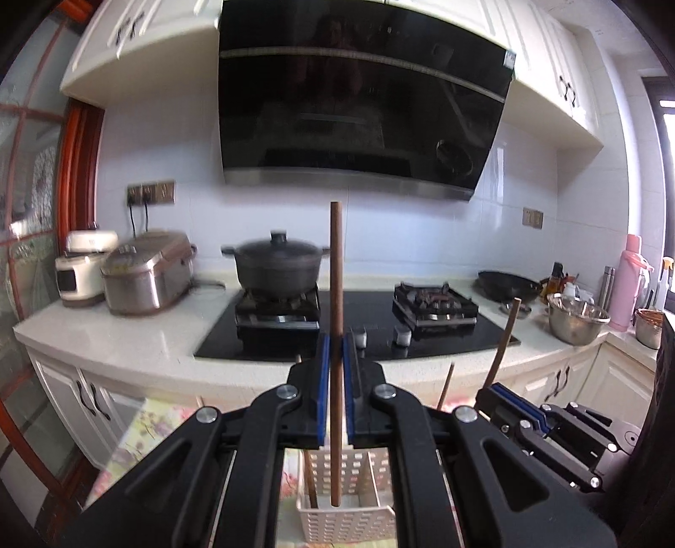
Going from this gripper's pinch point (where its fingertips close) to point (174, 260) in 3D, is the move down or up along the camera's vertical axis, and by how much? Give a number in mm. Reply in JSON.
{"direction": "up", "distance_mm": 85}

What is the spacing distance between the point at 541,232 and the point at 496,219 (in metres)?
0.37

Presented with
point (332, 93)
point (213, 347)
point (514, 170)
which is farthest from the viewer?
point (514, 170)

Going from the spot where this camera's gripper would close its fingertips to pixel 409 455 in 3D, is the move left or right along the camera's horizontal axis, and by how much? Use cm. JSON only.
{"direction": "right", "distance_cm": 1.6}

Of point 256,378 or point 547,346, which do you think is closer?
point 256,378

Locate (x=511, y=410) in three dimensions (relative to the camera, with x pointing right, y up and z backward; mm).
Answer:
(110, -84, -121)

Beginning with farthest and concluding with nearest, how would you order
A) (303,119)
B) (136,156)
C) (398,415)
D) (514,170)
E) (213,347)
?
(514,170) → (136,156) → (303,119) → (213,347) → (398,415)

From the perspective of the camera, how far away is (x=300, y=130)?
686 millimetres

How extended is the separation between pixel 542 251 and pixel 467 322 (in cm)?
91.0

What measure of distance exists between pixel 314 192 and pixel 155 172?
0.68 m

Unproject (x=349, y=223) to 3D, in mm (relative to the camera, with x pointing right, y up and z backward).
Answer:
(50, 201, -961)

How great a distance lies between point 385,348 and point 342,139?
23.92 inches

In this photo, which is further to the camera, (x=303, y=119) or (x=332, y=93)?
(x=303, y=119)

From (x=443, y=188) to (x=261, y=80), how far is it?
0.71 m

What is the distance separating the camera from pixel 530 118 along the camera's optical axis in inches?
32.78

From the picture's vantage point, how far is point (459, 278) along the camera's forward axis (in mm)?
1077

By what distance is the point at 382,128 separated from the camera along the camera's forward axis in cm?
69.7

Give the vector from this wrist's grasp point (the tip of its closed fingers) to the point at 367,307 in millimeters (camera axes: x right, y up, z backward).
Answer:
(95, -58, -654)

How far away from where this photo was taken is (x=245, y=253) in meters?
0.60

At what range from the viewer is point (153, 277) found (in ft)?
1.92

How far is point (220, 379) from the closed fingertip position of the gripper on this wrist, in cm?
38.2

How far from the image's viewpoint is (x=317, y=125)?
2.232ft

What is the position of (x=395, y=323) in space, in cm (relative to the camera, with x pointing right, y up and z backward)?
(15.8, -12.5, -68.6)

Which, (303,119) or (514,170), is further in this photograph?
(514,170)

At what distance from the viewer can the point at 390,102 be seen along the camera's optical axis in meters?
0.63

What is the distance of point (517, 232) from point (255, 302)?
1.22m

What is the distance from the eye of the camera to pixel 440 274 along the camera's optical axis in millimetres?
1062
